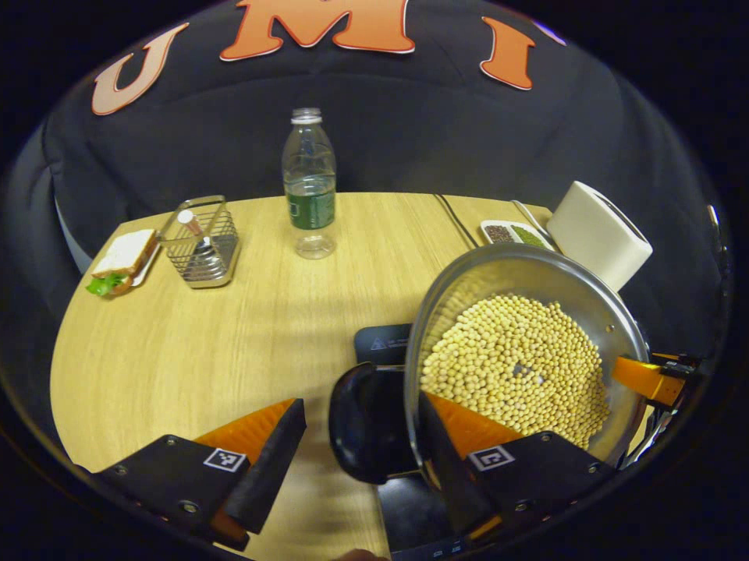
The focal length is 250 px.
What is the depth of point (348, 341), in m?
0.24
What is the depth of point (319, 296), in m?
0.28
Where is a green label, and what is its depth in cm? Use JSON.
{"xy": [312, 209], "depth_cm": 25.7}
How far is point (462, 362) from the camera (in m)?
0.18
